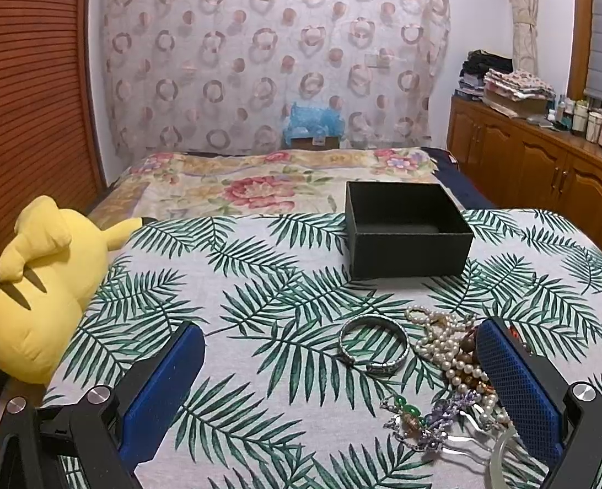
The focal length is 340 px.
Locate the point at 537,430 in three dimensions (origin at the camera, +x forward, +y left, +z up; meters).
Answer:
(0.059, -0.056, -0.048)

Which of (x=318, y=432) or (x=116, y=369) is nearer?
(x=318, y=432)

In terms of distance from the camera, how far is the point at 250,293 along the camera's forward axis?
1.133ft

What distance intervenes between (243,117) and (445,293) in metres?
2.023

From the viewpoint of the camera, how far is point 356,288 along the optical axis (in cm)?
34.8

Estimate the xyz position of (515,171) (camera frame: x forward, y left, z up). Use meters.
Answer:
(1.532, -1.144, 0.386)

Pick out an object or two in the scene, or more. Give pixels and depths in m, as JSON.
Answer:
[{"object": "palm-leaf cloth", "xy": [243, 282], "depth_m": 0.360}]

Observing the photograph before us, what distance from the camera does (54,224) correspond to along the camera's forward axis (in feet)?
1.773

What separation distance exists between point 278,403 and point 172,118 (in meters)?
2.186

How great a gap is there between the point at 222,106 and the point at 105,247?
1.616m

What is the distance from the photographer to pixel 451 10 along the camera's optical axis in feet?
5.660

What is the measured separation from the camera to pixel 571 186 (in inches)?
44.17

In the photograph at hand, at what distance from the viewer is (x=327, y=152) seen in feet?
4.971

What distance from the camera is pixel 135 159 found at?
2143 millimetres

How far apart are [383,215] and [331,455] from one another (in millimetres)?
320

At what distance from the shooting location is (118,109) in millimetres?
1943

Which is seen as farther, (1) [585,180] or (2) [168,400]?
(1) [585,180]

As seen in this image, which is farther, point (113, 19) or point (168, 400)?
point (113, 19)
